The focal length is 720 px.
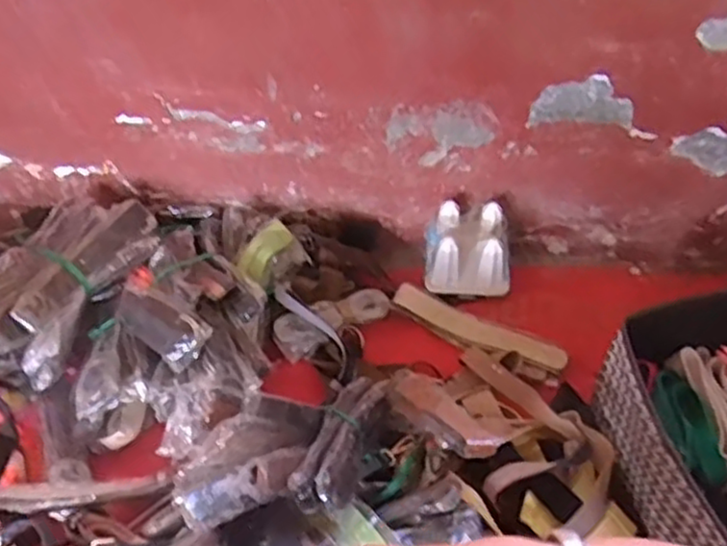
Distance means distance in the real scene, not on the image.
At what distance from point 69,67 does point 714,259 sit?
100.7cm

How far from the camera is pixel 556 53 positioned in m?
0.93

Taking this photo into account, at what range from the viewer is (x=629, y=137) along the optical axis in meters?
1.00

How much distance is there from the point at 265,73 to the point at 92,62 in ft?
0.79

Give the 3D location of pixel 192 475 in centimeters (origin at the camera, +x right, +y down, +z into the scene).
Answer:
(-16.1, 19.1, 68.3)

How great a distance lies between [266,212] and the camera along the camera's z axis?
116.1cm

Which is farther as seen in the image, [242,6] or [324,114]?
[324,114]

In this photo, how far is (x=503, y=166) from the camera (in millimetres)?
1055

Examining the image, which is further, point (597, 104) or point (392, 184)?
point (392, 184)

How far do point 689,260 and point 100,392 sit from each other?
896mm

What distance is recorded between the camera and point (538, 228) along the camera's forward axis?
1137mm

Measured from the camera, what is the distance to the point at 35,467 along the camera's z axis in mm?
881

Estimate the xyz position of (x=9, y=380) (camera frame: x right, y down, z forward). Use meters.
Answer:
(-0.439, 0.133, 0.896)

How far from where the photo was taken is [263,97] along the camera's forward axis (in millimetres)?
1010

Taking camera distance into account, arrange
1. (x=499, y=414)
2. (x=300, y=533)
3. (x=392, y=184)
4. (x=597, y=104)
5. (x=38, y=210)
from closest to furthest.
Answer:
(x=300, y=533) → (x=499, y=414) → (x=597, y=104) → (x=392, y=184) → (x=38, y=210)

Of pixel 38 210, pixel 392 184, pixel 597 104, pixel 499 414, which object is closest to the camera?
pixel 499 414

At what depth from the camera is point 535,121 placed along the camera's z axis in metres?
1.00

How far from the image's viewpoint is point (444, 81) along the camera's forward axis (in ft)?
3.15

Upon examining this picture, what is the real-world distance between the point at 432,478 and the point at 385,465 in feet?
0.18

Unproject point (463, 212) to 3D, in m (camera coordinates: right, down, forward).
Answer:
(0.150, -0.091, 1.091)

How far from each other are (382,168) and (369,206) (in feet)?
0.25

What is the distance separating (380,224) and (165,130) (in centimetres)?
35.6
